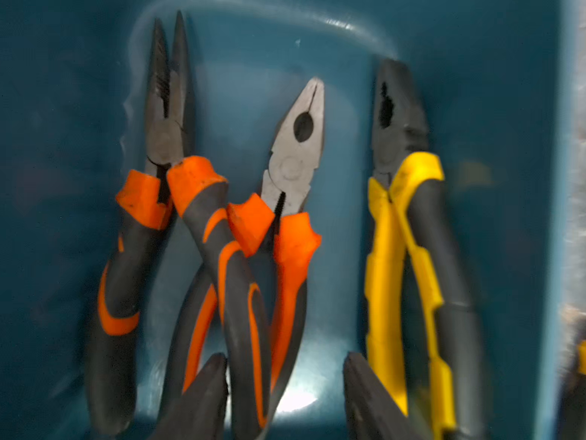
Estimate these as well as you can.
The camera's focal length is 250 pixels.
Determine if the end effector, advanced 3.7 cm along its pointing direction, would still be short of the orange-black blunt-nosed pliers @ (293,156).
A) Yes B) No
A
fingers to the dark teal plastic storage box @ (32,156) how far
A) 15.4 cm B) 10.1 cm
B
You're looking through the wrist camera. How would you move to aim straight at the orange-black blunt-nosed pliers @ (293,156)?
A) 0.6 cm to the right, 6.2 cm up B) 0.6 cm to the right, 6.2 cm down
A
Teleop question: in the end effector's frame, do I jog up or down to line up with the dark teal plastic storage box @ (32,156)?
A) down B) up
B
